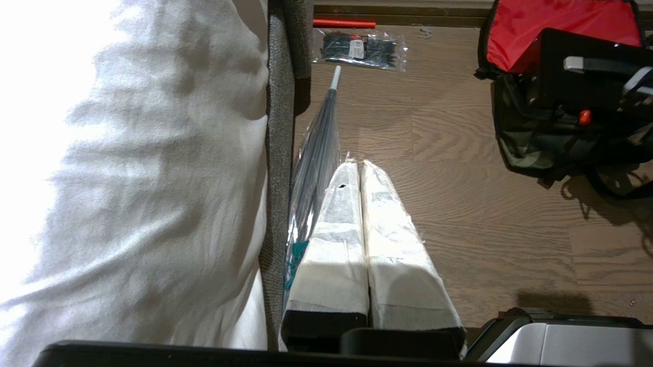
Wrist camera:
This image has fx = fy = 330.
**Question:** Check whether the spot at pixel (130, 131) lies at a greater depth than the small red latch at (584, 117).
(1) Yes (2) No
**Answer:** 2

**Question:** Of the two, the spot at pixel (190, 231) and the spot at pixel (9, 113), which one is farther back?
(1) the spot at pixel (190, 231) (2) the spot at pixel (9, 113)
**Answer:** 1

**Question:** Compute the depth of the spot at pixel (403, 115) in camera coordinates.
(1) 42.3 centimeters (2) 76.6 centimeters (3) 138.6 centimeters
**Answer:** 2

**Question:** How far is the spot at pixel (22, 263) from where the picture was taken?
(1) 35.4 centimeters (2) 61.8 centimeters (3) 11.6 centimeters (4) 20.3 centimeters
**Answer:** 3

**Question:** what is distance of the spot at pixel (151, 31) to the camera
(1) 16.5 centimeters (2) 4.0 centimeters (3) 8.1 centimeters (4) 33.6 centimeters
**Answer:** 1

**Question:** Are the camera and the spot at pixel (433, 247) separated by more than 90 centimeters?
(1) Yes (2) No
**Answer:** 2

